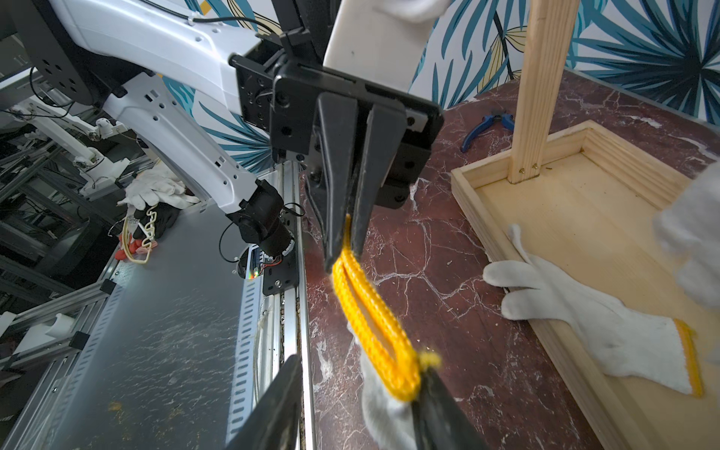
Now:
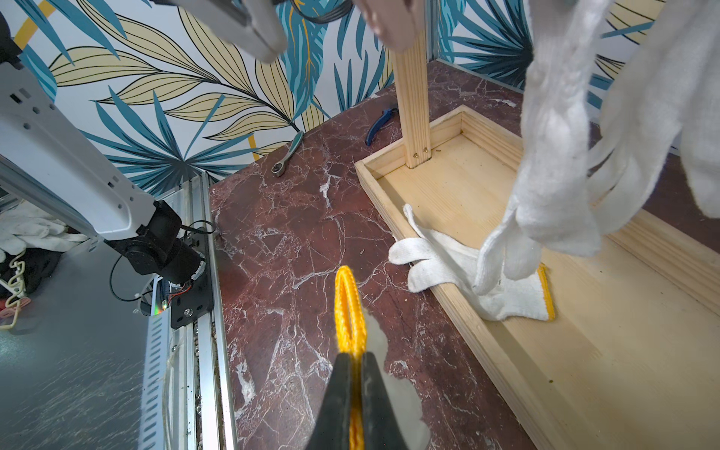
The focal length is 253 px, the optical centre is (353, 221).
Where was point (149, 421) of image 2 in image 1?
[241, 369]
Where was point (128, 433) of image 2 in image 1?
[225, 374]
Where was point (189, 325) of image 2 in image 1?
[277, 295]
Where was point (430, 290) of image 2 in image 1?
[528, 322]
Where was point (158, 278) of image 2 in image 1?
[252, 247]
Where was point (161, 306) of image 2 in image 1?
[253, 272]
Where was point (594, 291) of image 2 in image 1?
out of view
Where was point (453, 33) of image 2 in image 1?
[582, 34]
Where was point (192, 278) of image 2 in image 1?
[283, 254]
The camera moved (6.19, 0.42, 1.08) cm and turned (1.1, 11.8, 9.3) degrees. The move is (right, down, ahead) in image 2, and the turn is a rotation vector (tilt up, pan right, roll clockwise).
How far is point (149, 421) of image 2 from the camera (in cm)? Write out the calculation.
Match in image 1: (241, 369)
Lens distortion: small, but non-square pixels can throw off triangulation
Depth by eye ≈ 34.5 cm
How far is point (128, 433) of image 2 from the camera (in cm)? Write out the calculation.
Match in image 1: (225, 374)
Lens distortion: small, but non-square pixels can throw off triangulation
Depth by eye ≈ 34.3 cm
